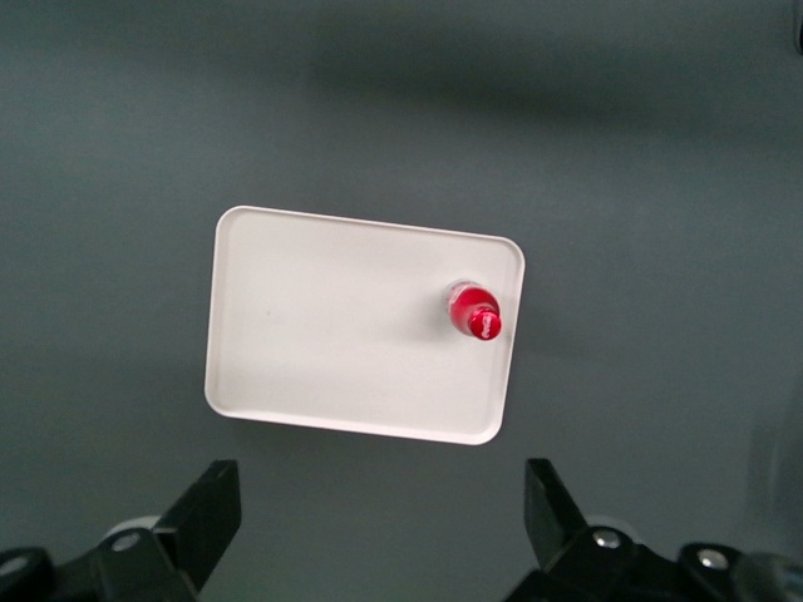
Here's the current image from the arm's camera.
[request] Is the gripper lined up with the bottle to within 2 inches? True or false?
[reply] False
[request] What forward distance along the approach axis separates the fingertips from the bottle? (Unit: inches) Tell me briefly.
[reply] Estimated 11.4 inches.
